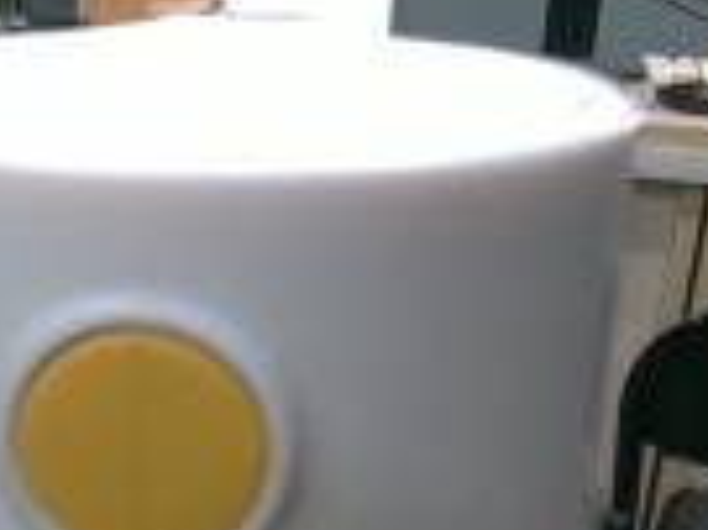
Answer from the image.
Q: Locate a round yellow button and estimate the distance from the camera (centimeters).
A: (138, 448), 6 cm
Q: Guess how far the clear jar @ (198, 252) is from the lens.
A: No clear jar visible
